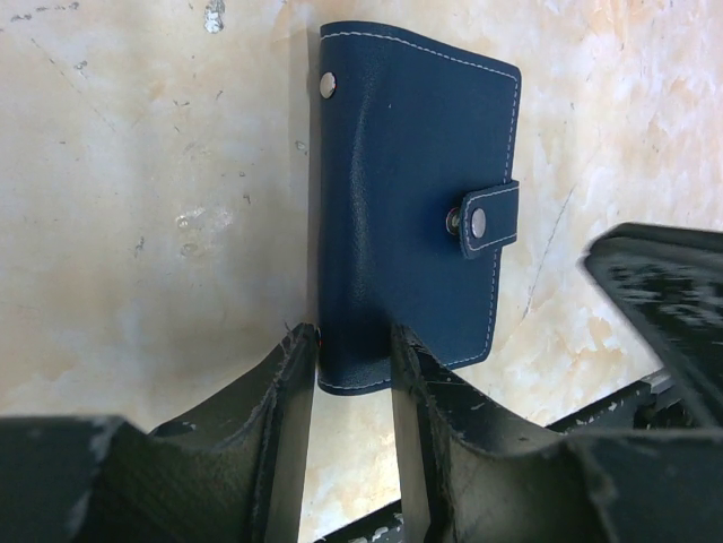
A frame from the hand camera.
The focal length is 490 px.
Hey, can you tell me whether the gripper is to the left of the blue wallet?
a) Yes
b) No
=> a) Yes
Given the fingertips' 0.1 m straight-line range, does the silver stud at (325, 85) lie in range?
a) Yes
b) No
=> a) Yes
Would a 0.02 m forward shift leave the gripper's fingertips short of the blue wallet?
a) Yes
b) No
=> a) Yes
